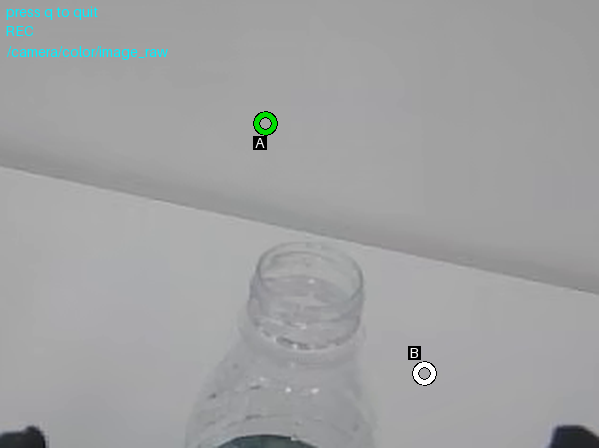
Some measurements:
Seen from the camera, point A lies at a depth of 0.568 m.
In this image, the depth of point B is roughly 0.478 m.
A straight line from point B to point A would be 0.186 m long.
